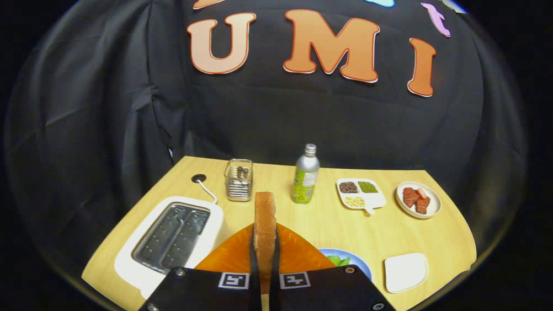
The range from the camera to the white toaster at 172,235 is 7.4 inches.
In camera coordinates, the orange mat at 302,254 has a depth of 3.6 inches.
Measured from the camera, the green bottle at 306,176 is 17.9 inches away.
